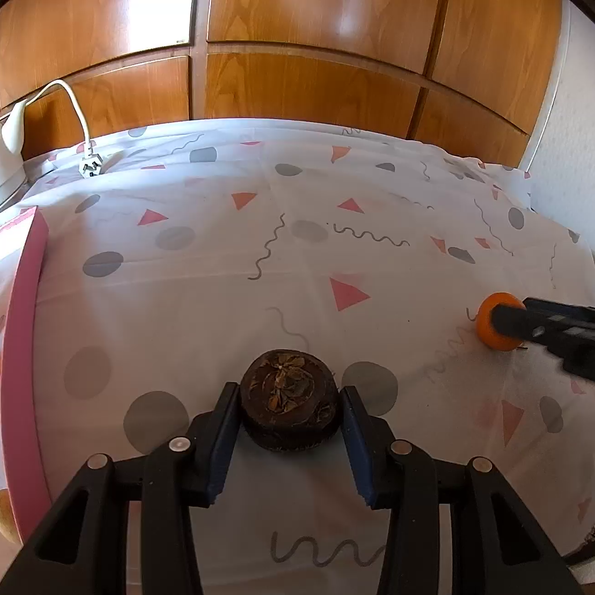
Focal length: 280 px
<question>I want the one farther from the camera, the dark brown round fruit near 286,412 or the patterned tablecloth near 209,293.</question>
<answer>the patterned tablecloth</answer>
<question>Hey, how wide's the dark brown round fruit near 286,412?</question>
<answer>3.9 cm</answer>
